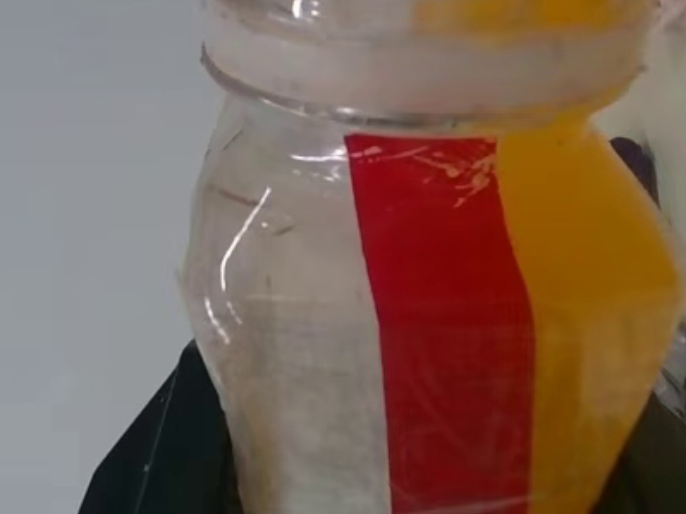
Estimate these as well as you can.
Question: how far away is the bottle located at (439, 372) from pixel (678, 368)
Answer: 16.8 in

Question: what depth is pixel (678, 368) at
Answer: 16.8 in

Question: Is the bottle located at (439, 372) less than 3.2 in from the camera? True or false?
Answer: True

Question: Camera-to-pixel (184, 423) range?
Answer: 2.6 in

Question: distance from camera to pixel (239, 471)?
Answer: 2.6 in

